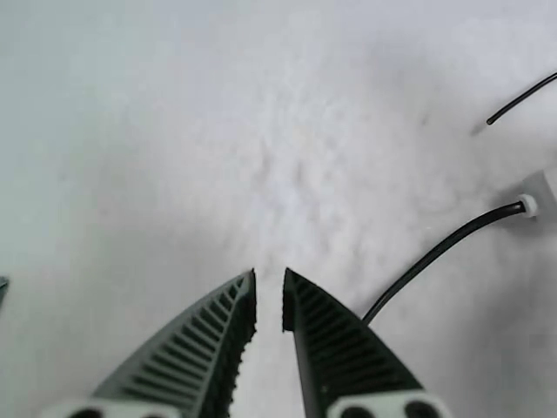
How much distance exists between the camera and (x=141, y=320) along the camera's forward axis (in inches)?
7.93

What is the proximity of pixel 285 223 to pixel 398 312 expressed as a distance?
7.1 cm

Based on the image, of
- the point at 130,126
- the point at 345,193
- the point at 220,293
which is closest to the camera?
the point at 220,293

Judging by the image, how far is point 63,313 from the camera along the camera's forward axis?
208 millimetres

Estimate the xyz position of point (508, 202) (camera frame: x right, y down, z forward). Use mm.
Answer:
(114, -4, 197)

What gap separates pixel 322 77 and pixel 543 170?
0.413 feet

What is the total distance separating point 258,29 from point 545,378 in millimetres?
243

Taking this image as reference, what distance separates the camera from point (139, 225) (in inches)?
8.61

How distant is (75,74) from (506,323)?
288 millimetres

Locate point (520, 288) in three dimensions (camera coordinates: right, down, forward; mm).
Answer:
(112, 36, 184)

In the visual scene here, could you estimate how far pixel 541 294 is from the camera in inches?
7.16

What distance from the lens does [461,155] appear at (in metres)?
0.21

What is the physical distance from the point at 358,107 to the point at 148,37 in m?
0.15

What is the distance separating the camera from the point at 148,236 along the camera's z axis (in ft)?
0.71

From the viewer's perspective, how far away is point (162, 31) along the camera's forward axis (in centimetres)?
26.2

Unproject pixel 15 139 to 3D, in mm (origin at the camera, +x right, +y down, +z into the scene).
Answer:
(-167, -45, 249)

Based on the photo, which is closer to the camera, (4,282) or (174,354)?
(174,354)

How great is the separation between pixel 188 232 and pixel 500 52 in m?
0.20

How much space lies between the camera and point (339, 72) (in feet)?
0.77

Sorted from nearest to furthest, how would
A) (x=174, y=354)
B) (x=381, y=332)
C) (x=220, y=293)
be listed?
1. (x=174, y=354)
2. (x=220, y=293)
3. (x=381, y=332)

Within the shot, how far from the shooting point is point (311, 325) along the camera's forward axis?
10.2cm

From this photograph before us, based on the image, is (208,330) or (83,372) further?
(83,372)
